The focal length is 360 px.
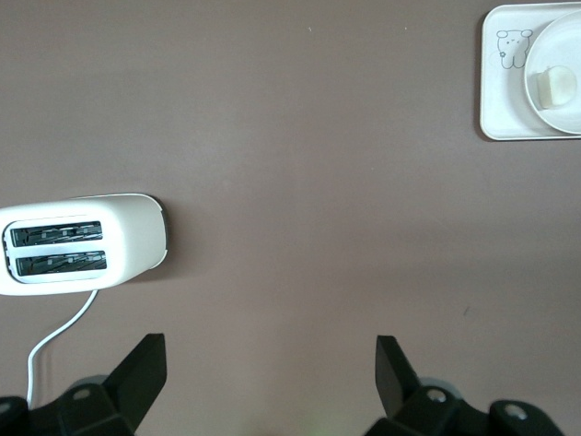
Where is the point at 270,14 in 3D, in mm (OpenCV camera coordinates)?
(-34, -346, 606)

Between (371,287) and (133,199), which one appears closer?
(133,199)

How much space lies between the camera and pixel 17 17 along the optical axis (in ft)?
2.008

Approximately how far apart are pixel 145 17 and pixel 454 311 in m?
0.752

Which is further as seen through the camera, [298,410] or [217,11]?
[298,410]

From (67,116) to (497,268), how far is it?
81.3cm

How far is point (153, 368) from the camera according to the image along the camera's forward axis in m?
0.140

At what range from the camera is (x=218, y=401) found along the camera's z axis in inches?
26.27

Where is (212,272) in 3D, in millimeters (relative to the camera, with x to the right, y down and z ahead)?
(-142, 98, 646)

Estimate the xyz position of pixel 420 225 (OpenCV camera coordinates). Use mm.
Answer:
(232, 13, 635)

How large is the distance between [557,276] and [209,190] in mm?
649

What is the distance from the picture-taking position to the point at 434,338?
0.652 m

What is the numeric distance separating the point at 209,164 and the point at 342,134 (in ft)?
0.786

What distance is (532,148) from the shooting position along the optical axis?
62.1 centimetres

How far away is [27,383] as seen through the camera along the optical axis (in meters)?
0.669

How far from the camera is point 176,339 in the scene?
0.658 m

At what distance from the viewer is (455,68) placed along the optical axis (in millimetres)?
611

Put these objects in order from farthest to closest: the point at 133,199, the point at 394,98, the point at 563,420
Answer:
the point at 563,420
the point at 394,98
the point at 133,199

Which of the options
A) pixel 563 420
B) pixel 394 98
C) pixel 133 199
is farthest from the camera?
pixel 563 420

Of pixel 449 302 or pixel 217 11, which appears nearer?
pixel 217 11

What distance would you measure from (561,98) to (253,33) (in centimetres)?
52.0

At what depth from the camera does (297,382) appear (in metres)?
0.662

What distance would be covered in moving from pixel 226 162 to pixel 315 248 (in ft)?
0.715
